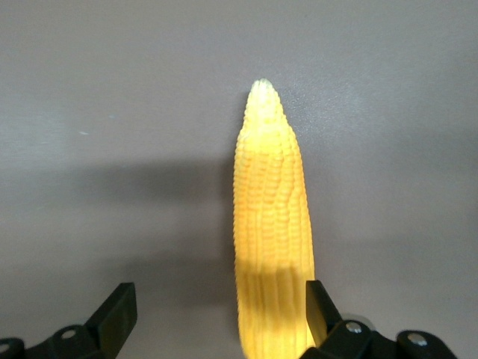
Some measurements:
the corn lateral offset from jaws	right: 1.1 inches
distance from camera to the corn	6.3 inches
